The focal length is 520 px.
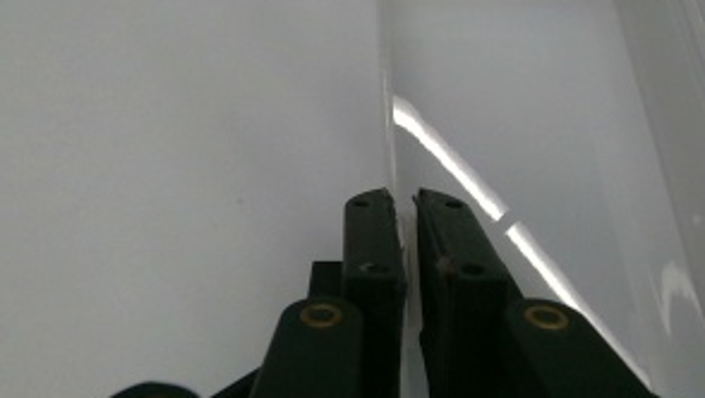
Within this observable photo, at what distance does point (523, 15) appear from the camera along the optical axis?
14.1 cm

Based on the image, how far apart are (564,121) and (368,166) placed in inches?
1.84

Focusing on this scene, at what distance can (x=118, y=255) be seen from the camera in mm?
120

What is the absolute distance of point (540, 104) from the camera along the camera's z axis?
0.407ft

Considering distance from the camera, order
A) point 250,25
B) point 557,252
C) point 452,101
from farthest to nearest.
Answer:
point 250,25, point 452,101, point 557,252

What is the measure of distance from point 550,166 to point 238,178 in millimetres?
72

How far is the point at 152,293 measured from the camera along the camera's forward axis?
11.7 cm

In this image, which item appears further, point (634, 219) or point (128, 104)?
point (128, 104)

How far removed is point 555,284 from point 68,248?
4.22 inches

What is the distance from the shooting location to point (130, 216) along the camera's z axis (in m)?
0.124

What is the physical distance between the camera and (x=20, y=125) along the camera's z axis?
0.436 ft

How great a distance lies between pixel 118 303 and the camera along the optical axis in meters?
0.116

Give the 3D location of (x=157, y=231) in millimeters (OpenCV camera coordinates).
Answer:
(-46, 8, 123)

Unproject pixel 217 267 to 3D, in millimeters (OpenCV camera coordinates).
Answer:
(-31, 16, 119)

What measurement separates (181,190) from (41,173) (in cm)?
3.5

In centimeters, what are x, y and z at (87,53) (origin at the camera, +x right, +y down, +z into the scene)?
(-7.3, -4.0, 14.2)

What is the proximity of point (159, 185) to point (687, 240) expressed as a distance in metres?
0.117

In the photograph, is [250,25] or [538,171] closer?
[538,171]

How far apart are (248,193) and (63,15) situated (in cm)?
7.9

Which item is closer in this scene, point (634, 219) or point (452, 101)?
point (634, 219)

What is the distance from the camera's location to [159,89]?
0.453 feet

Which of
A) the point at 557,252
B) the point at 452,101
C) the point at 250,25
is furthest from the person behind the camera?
the point at 250,25

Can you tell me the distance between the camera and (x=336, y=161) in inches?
5.05
